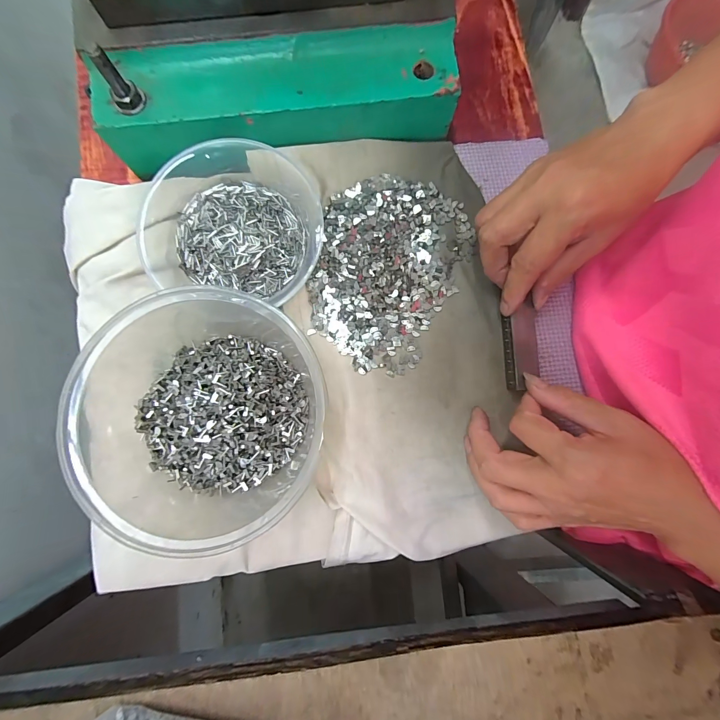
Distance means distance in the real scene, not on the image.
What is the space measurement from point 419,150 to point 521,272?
13.6 cm

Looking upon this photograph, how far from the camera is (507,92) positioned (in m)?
0.304

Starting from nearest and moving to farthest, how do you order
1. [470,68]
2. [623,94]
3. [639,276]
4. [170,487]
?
[170,487] < [639,276] < [470,68] < [623,94]

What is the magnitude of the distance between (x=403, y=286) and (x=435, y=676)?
0.256 m

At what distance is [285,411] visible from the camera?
9.20 inches

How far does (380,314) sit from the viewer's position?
25.7 centimetres

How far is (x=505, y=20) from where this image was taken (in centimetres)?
31.5

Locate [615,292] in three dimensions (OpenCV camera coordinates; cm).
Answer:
(19.7, -5.2, 25.9)

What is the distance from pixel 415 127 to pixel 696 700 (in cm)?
43.4

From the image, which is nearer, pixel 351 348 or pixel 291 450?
pixel 291 450

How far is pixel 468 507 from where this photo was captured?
0.252 meters

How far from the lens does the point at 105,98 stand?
22.9cm

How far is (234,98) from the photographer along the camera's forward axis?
233mm

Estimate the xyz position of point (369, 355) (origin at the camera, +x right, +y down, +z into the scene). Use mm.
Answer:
(7, -4, 257)

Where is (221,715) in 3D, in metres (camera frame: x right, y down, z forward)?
(-0.083, 0.213, 0.201)

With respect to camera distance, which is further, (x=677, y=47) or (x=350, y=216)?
(x=677, y=47)

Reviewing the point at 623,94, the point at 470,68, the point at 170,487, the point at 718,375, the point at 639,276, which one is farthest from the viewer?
the point at 623,94

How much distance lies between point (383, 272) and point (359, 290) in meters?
0.023

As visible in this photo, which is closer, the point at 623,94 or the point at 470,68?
the point at 470,68

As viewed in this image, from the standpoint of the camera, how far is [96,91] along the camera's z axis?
0.227 meters

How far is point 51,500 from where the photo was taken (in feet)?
1.286

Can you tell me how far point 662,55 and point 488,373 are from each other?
1637mm

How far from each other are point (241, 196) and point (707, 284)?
302mm
